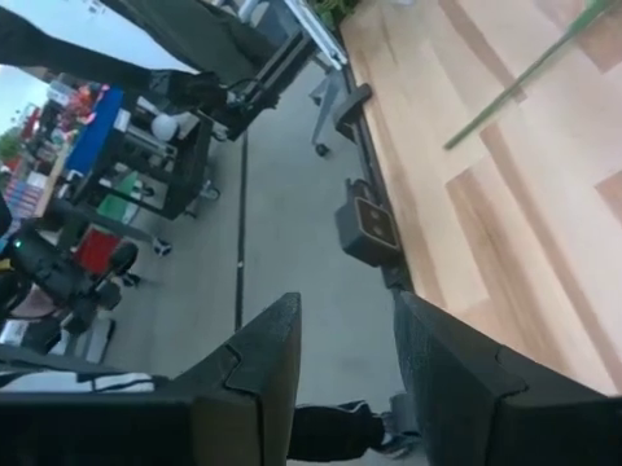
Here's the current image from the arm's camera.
Query: What distance separates the point at (250, 51) from the camera?
A) 0.23 m
B) 1.59 m
C) 0.83 m
D) 0.43 m
Result: B)
Query: Give the 3D distance separating the point at (250, 51) and the point at (49, 166).
A) 7.08 m
B) 3.55 m
C) 5.01 m
D) 2.51 m
Result: D)
Query: how far between the point at (224, 34) and the point at (389, 193)
A) 2.51 m
B) 1.39 m
C) 4.54 m
Result: B)
Query: Tell me how far into the scene the point at (585, 429) sits, measured from the camera.
A) 0.04 m
B) 0.07 m
Result: A)
Query: Compare the depth of the point at (279, 418) and the point at (224, 34); which is closer to the camera?
A) the point at (224, 34)
B) the point at (279, 418)
Result: B)
Query: Between the point at (389, 193) and the point at (49, 166), how much farther out is the latter?
A) 0.68 m
B) 2.89 m
C) 1.40 m
D) 0.33 m
Result: B)
Query: Depth reading at the point at (170, 184)?
A) 3.12 m
B) 1.58 m
Result: A)
